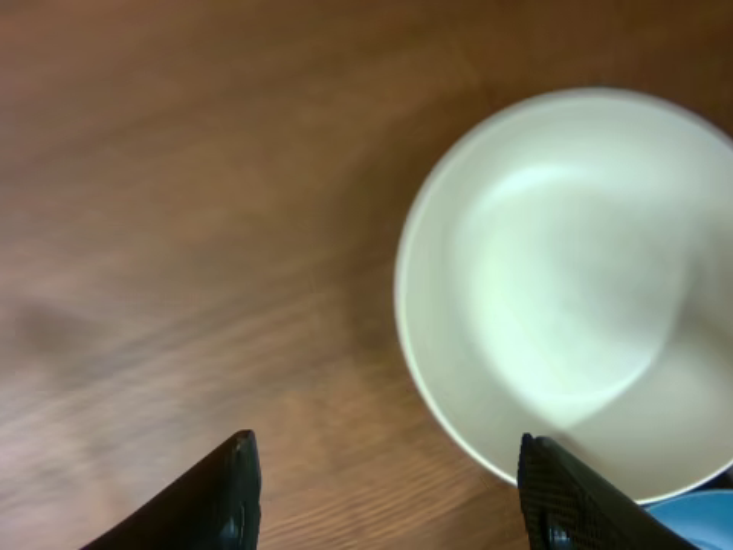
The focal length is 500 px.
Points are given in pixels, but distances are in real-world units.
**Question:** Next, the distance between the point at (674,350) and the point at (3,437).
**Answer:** 38.4 cm

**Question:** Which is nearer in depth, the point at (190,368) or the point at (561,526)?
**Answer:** the point at (561,526)

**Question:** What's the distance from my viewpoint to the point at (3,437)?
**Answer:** 29.2 cm

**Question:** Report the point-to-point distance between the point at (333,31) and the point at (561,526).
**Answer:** 30.1 cm

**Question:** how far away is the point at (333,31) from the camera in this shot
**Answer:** 30.3 cm

